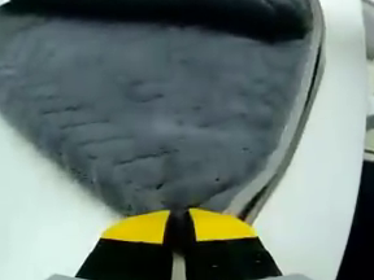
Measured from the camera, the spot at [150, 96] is 17.0 centimeters away.
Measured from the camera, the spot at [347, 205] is 14.3 centimeters away.
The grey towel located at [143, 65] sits 18.6 centimeters from the camera.
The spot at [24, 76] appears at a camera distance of 16.9 centimeters.
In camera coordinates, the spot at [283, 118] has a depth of 16.7 centimeters.
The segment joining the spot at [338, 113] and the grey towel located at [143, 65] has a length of 15.4 centimeters.
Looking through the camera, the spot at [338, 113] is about 19.3 centimeters away.
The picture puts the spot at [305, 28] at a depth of 22.6 centimeters.
